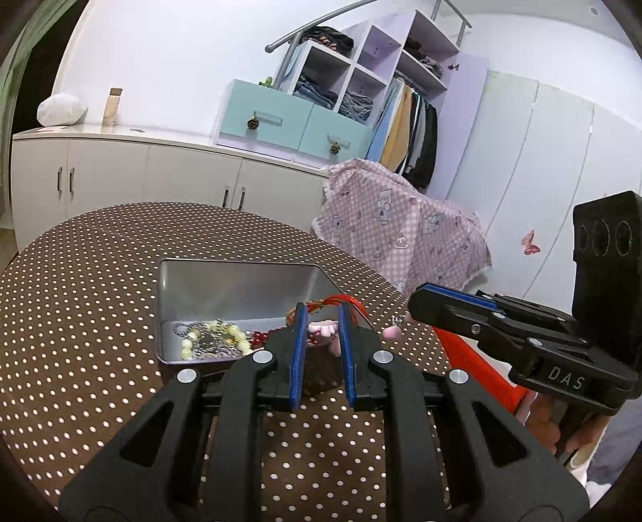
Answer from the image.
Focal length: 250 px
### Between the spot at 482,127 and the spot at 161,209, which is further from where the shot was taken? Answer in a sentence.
The spot at 482,127 is deeper.

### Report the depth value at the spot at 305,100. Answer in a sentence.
I'd say 95.1 cm.

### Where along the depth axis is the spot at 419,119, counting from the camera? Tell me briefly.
119.7 cm, roughly.

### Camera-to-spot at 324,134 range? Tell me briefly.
107.3 cm or so.

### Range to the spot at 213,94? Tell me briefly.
About 102.9 cm from the camera.

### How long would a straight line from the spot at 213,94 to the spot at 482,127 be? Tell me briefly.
155.8 cm

